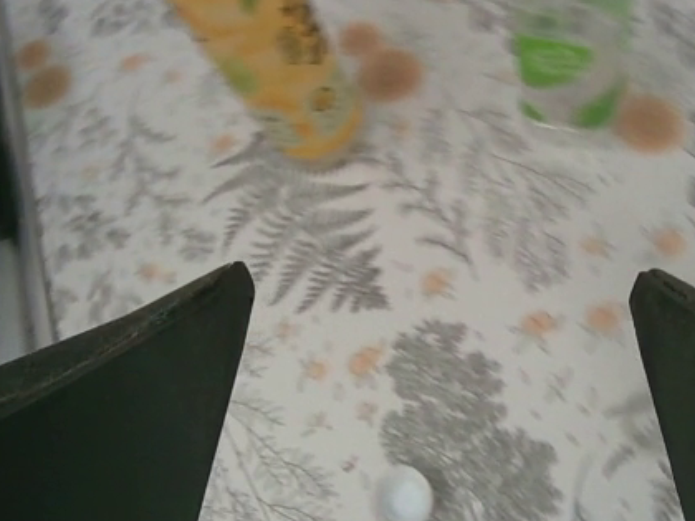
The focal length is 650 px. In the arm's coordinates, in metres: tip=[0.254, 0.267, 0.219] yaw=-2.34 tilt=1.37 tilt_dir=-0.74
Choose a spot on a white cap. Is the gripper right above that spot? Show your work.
White cap: at (401, 495)
Going straight down, the gripper lands at: (497, 432)
Offset right in the image ≈ -0.048 m
Offset up in the image ≈ -0.030 m
Image right, in the arm's axes = (cos(yaw), sin(yaw)) = (cos(-2.34), sin(-2.34)) = (-0.696, -0.718)
Image up, in the arm's axes = (-sin(yaw), cos(yaw)) = (0.718, -0.696)
Move = offset right × image right + offset up × image up = -0.048 × (-0.696, -0.718) + (-0.030) × (0.718, -0.696) = (0.012, 0.055) m
Goal = tip + move = (0.254, 0.267) + (0.012, 0.055) = (0.266, 0.322) m
Length of the move = √(0.012² + 0.055²) = 0.056 m
Lined up (within 0.02 m)? 0.056 ≥ 0.02, so no
